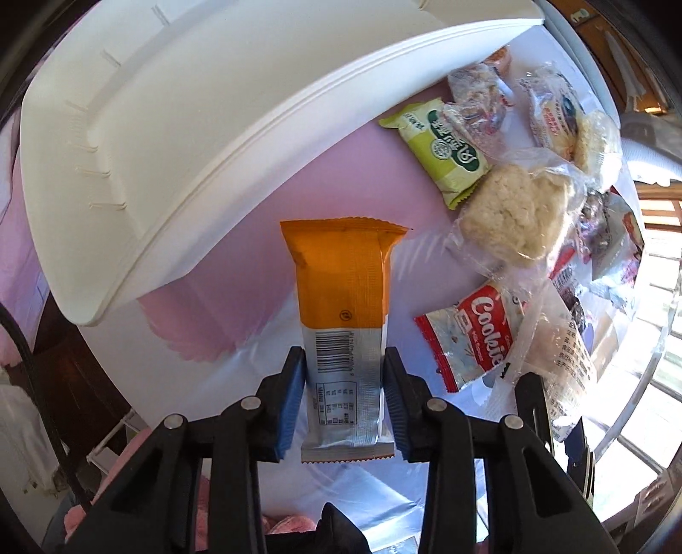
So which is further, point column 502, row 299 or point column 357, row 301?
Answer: point column 502, row 299
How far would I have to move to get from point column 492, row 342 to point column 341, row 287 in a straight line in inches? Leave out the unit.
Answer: 4.0
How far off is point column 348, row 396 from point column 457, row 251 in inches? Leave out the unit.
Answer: 3.5
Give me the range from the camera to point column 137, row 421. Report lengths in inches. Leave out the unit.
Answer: 5.0
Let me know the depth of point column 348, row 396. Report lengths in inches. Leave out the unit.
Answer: 4.2
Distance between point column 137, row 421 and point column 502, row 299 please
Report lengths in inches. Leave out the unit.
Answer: 9.9
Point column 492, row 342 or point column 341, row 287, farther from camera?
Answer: point column 492, row 342
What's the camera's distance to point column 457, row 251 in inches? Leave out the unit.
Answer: 4.9
